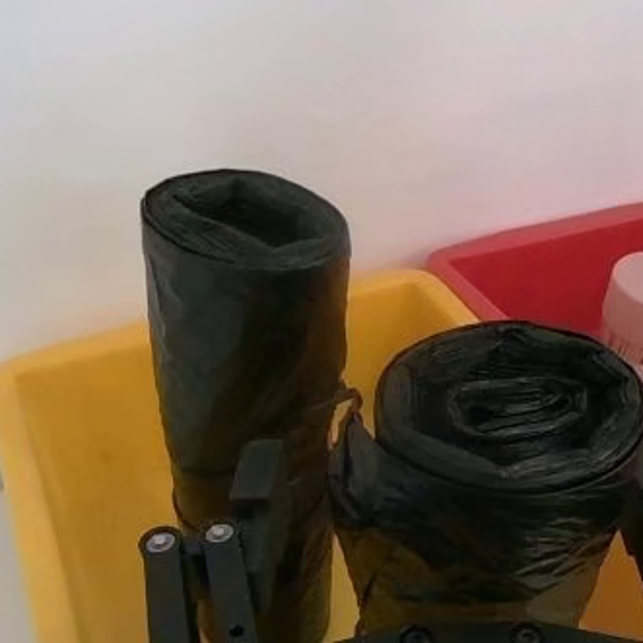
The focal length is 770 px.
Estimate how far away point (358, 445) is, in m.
0.14
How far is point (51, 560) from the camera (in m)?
0.20
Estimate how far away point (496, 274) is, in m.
0.35
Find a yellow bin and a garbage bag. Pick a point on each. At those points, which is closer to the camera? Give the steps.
Yellow bin: pixel (74, 412), depth ≈ 27.7 cm
Garbage bag: pixel (476, 509), depth ≈ 11.3 cm
Compare the depths: 11.3 < 27.7
Closer to the camera: garbage bag
